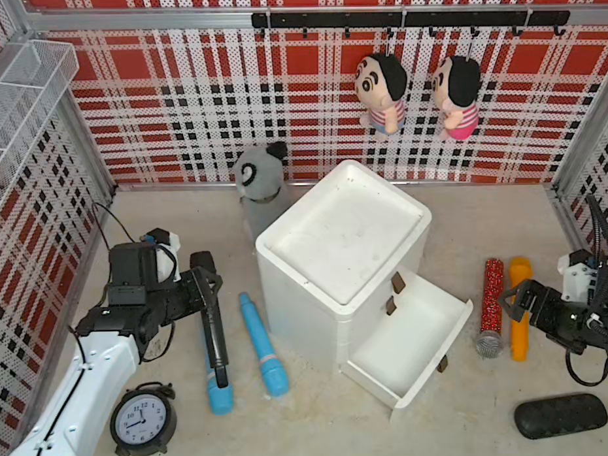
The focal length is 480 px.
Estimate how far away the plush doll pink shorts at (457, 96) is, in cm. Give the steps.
Edge pixels: (457, 55), (457, 138)
True size ≈ 16.6 cm
Size in the image = 138 - 55 = 83 px
Distance from the camera = focal length · true size / size in the image = 480 · 16.6 / 83 = 96.0 cm
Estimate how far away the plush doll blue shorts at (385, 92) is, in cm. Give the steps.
Edge pixels: (369, 55), (401, 128)
True size ≈ 16.1 cm
Size in the image = √((401 - 369)² + (128 - 55)²) = 80 px
Distance from the camera = focal length · true size / size in the image = 480 · 16.1 / 80 = 96.6 cm
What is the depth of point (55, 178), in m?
1.055
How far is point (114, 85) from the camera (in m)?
1.054
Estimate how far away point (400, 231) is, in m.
0.828
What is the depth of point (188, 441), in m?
0.843
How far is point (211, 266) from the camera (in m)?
0.854
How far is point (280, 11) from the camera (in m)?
0.910
